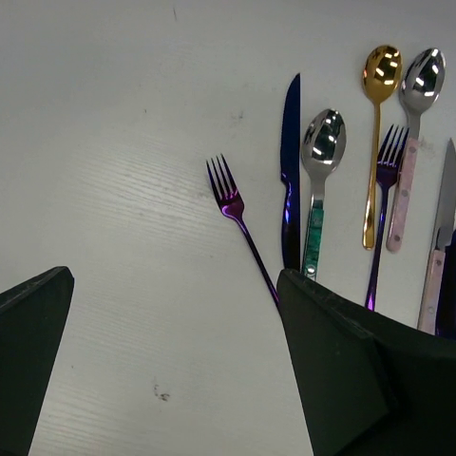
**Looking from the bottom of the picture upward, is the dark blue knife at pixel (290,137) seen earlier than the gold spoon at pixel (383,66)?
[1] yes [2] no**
[1]

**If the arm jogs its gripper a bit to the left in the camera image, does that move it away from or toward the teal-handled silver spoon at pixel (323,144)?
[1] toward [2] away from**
[2]

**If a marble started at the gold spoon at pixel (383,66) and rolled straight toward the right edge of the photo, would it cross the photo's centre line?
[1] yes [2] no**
[2]

